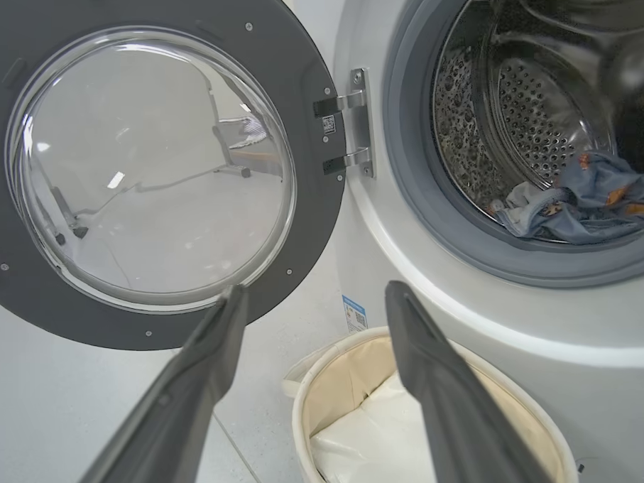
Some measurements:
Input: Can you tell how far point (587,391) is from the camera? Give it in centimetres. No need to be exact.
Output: 36 cm
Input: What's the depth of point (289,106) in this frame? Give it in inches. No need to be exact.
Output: 16 in
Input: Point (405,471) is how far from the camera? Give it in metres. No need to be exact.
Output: 0.44 m
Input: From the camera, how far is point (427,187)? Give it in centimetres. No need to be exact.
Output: 47 cm
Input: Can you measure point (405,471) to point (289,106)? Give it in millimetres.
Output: 479 mm
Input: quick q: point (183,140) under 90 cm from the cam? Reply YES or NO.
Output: YES
